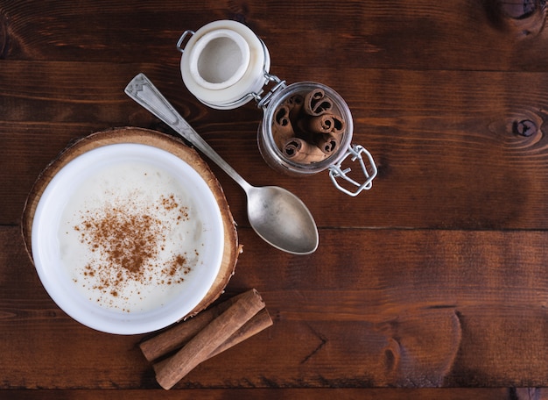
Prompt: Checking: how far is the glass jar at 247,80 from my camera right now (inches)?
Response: 18.2 inches.

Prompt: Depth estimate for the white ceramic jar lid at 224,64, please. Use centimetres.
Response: 47.1 centimetres.

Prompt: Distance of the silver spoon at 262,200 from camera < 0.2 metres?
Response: No.

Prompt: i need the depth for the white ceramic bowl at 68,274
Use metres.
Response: 0.460 metres.

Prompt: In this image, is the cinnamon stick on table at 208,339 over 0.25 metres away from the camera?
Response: Yes.

